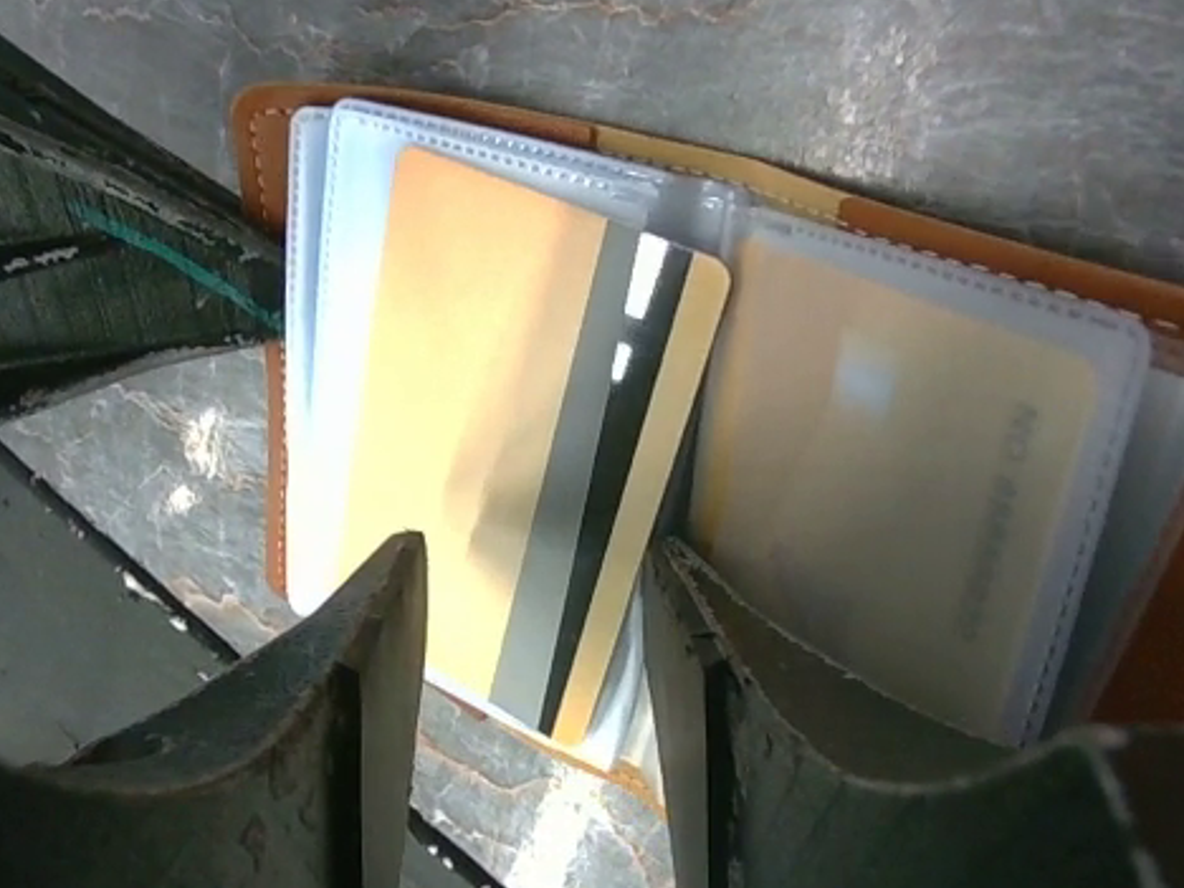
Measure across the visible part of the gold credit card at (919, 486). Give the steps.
Physical size ≈ 4.7 cm
Opposite edges: (704, 424), (1095, 537)
Size in pixels = sqrt((1095 - 704)^2 + (537 - 424)^2) = 407 px
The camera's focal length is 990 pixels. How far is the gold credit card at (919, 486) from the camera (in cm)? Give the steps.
Depth = focal length * physical size / size in pixels = 990 * 4.7 / 407 = 11.4 cm
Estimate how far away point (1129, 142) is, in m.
0.109
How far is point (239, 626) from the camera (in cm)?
22.3
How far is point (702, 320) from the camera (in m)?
0.124
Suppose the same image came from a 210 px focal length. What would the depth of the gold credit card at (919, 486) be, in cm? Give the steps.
Depth = focal length * physical size / size in pixels = 210 * 4.7 / 407 = 2.4 cm
